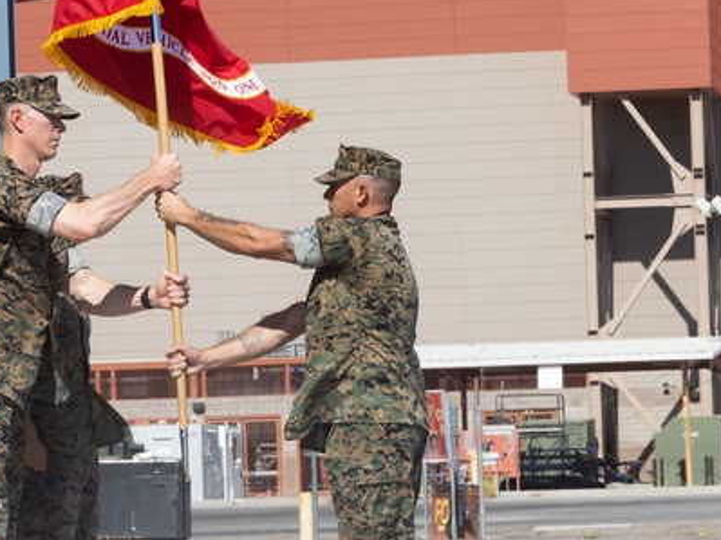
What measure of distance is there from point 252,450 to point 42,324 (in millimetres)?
57103

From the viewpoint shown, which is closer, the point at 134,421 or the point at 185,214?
the point at 185,214

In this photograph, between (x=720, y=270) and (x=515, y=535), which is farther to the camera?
(x=720, y=270)

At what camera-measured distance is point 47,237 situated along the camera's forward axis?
9.21 metres

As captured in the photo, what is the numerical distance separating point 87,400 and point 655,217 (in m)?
59.1

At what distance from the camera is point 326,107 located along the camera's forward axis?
67.7m

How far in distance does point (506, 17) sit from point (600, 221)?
5.88 meters

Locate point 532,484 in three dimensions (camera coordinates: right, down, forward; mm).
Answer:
(3859, 4840, 58491)

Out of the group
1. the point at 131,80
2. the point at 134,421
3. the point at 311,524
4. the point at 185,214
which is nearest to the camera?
the point at 185,214

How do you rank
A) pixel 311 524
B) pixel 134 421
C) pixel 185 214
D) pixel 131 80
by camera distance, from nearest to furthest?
pixel 185 214
pixel 131 80
pixel 311 524
pixel 134 421

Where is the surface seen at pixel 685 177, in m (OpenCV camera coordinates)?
(8.31, -2.37, 66.16)

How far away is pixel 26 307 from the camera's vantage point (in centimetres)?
934

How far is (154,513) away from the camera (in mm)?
27516

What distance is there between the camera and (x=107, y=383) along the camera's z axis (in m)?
68.8

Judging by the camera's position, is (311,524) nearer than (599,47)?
Yes

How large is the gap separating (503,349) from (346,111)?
11.8m

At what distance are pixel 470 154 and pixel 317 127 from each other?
14.2 feet

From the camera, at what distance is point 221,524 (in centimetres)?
3786

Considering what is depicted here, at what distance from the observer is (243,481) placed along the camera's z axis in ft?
198

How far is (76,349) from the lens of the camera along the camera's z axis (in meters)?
9.68

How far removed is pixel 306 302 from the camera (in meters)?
9.74

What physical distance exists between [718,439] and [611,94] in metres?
10.6

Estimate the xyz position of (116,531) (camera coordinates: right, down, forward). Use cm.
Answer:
(-261, 281, 2755)
